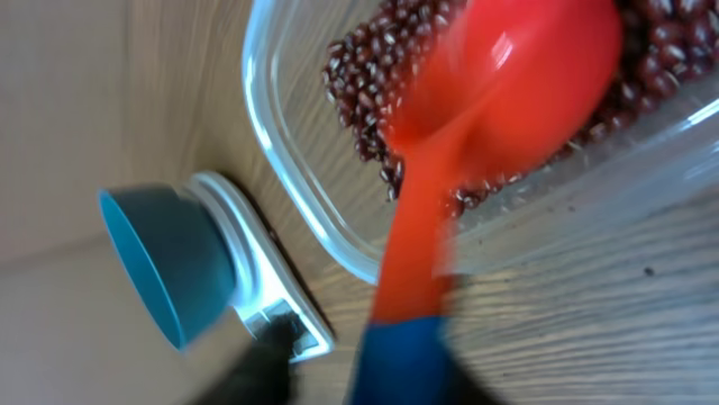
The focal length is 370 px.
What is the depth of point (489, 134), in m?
0.101
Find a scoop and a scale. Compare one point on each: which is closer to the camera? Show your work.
Scoop: pixel (506, 93), depth ≈ 9.7 cm
Scale: pixel (271, 297), depth ≈ 34.9 cm
Comparison: 9.7 < 34.9
Answer: scoop
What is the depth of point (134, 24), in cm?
40.5
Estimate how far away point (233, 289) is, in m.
0.349
